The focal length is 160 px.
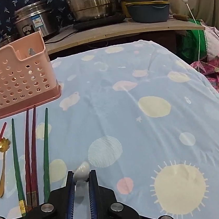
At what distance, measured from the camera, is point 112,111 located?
0.860 feet

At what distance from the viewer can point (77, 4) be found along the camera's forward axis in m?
0.711

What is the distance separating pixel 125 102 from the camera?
277 millimetres

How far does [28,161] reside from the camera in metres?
0.209

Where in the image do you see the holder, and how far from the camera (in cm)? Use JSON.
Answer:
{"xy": [13, 86], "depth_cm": 28.8}

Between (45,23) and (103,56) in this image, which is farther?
(45,23)

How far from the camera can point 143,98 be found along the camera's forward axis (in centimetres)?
27.8

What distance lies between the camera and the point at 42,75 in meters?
0.304

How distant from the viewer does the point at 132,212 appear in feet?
0.207

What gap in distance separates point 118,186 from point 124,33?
0.617 metres

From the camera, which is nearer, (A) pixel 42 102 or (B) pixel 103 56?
(A) pixel 42 102

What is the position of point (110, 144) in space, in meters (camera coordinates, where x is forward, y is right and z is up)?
(0.212, 0.001, -0.047)

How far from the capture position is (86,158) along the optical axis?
20.1cm

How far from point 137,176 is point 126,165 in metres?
0.020

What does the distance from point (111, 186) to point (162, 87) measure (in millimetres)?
207

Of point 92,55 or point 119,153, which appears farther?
point 92,55

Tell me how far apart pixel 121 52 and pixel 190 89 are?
0.851 feet

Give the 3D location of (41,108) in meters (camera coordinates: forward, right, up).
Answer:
(0.309, -0.136, 0.005)

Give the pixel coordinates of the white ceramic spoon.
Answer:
(82, 171)
